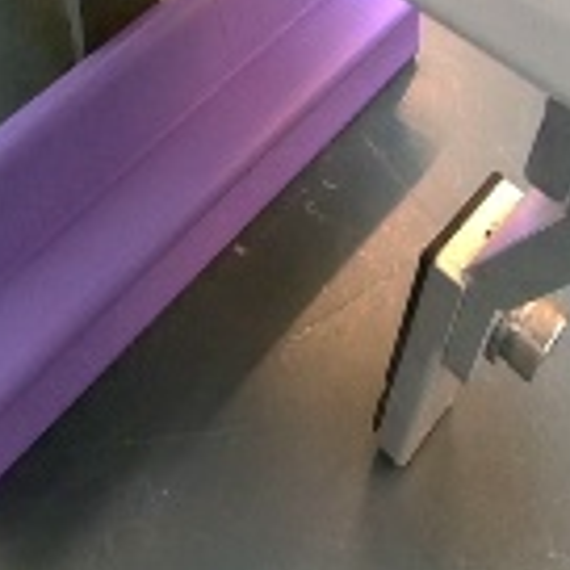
* **estimated depth of point <375, 90>:** 18.4 centimeters.
* **distance from camera to point <39, 442>:** 12.7 centimeters.
* **point <81, 500> ↔ point <261, 257> distance:** 6.0 centimeters.
* **point <81, 500> camera distance:** 12.2 centimeters.
* **distance camera to point <551, 479>:** 13.3 centimeters.
* **point <261, 257> z-depth:** 15.6 centimeters.
* **point <375, 90> to point <551, 479> dist:** 8.9 centimeters.
* **range point <555, 534> to point <203, 408>:** 7.0 centimeters.
